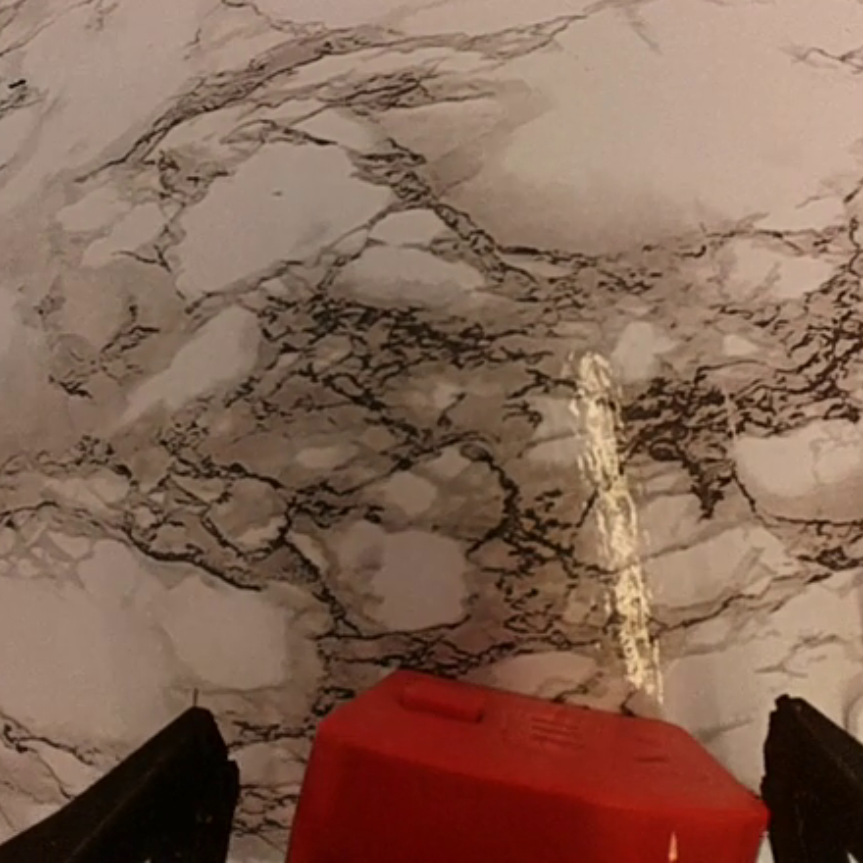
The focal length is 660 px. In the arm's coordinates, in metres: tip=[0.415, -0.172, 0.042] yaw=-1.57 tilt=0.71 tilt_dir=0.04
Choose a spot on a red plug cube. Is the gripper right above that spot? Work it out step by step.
Red plug cube: pixel (430, 769)
Going straight down, the gripper lands at: (495, 750)
Gap right in the image ≈ -0.007 m
Gap up in the image ≈ 0.004 m
Image right, in the arm's axes = (cos(yaw), sin(yaw)) = (cos(-1.57), sin(-1.57)) = (0.001, -1.000)
Image up, in the arm's axes = (-sin(yaw), cos(yaw)) = (1.000, 0.001)
Move = gap right × image right + gap up × image up = -0.007 × (0.001, -1.000) + 0.004 × (1.000, 0.001) = (0.004, 0.007) m
New position = tip + move = (0.415, -0.172) + (0.004, 0.007) = (0.419, -0.165) m
Distance to move = √(0.004² + 0.007²) = 0.008 m
Lined up (within 0.02 m)? 0.008 < 0.02, so yes
